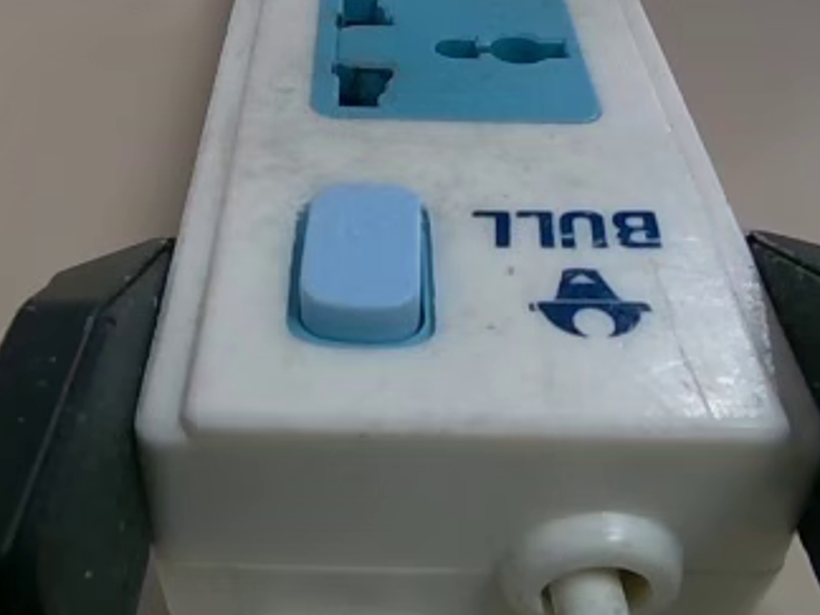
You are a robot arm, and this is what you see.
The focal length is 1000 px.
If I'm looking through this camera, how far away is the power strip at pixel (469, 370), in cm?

8.3

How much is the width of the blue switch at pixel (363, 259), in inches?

0.5

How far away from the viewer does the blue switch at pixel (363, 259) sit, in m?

0.088

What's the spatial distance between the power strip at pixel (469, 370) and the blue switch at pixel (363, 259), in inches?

0.5

